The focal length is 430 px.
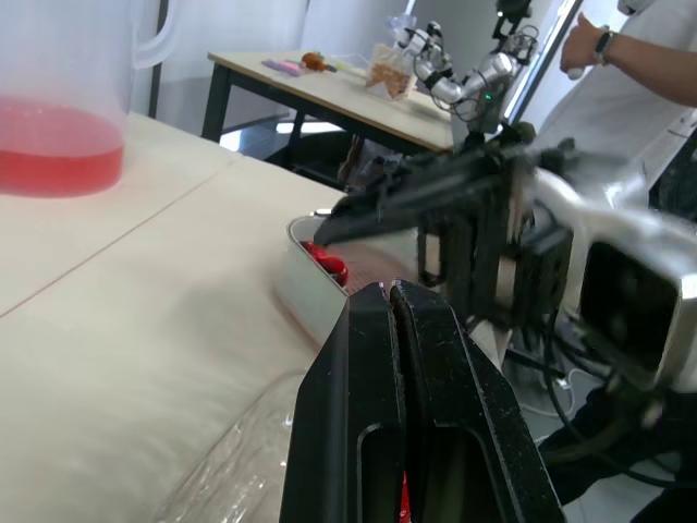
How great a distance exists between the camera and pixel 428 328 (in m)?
0.070

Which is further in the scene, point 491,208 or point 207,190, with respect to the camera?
point 207,190

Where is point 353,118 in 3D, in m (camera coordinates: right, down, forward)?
(0.012, -0.407, 1.215)

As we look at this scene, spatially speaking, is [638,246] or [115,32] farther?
[115,32]

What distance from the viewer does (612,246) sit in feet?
0.507

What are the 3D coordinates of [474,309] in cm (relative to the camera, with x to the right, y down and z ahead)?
(5.0, 1.9, 17.2)

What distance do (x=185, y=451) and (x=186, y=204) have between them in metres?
0.318

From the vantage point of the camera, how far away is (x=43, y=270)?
33.4 centimetres

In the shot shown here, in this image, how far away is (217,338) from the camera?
33.3 centimetres

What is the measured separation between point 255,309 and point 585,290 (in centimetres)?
27.4

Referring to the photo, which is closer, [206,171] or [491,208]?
[491,208]

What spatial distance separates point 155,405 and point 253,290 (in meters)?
0.148

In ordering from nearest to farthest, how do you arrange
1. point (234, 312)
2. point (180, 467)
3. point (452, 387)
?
1. point (452, 387)
2. point (180, 467)
3. point (234, 312)

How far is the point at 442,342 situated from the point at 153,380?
267 millimetres

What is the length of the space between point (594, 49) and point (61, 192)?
996mm

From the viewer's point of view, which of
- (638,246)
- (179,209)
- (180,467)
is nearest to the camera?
(638,246)

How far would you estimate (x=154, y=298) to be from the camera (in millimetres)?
349

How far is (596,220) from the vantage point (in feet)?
0.523

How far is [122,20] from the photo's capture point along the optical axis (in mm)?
401

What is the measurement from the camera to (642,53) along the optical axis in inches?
33.26

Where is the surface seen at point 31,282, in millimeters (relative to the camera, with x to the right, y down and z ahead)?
(-240, 16, 320)

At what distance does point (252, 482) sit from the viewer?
245 mm

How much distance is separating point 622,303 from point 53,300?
0.355 meters
